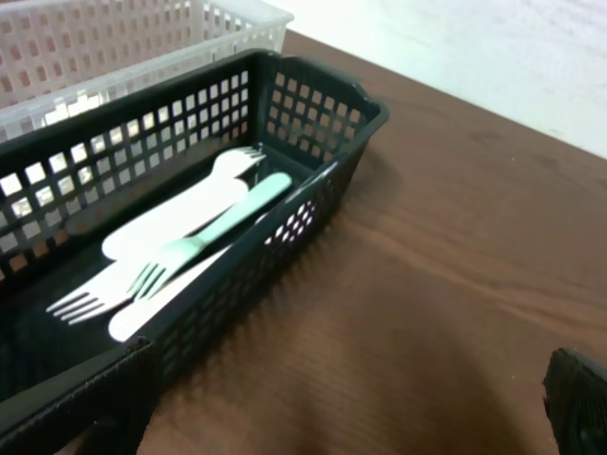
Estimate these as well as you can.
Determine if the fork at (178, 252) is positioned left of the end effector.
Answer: Yes.
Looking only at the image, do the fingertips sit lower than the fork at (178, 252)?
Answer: Yes.
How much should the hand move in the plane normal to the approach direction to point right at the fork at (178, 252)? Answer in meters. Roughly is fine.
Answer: Left by 0.11 meters / down by 0.05 meters.
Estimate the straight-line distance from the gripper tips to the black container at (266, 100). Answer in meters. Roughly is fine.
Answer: 0.30 meters.
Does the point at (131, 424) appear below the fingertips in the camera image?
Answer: Yes.
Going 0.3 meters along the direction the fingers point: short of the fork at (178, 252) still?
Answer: No.
